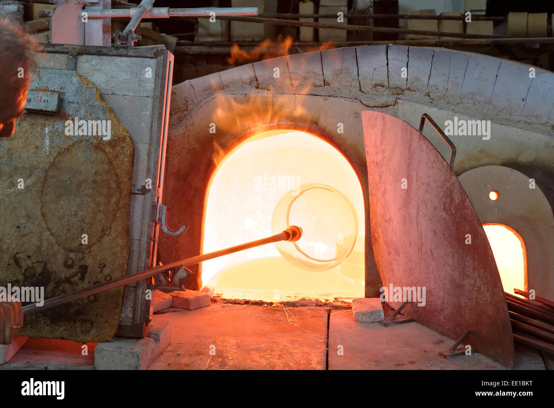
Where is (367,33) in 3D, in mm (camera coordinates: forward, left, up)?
(7617, -1389, 2592)

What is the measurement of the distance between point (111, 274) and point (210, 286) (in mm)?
2188

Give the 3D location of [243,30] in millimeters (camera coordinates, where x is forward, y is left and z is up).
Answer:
(7504, 497, 2611)

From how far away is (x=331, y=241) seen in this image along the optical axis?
7320 millimetres

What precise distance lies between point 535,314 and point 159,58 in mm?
3638

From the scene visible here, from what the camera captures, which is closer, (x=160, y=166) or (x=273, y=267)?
(x=160, y=166)

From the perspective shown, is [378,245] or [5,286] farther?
[378,245]

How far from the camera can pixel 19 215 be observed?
3.71 metres

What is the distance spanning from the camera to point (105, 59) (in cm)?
385

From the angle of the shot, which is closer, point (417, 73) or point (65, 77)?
point (65, 77)

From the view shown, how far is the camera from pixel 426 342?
13.4ft

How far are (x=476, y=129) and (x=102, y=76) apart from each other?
350 cm

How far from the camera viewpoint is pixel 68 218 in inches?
146

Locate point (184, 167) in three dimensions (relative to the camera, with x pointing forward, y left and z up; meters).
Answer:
(5.25, 0.98, 0.39)

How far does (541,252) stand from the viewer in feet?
15.8

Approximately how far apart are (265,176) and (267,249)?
44.9 inches

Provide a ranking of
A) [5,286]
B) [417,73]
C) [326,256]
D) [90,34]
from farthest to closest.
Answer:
[326,256], [417,73], [90,34], [5,286]

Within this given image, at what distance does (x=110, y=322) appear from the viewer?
3.67m

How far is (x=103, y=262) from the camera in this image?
368cm

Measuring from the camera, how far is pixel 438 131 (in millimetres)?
3836

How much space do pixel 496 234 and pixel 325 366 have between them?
336 cm

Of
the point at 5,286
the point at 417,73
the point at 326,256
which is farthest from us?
the point at 326,256

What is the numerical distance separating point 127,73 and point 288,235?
1926 mm
